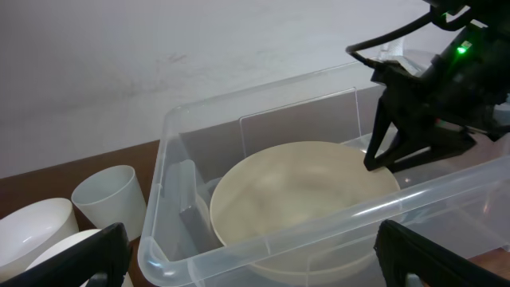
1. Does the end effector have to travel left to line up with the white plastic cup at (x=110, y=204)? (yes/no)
Yes
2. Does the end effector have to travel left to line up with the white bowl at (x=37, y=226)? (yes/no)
Yes
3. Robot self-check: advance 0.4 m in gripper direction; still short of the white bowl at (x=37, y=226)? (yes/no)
No
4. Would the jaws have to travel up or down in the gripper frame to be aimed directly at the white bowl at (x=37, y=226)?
down
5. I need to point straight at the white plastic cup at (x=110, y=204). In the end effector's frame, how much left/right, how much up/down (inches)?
left: 6.6, then down: 4.8
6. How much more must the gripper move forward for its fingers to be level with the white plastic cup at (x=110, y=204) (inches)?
6.5
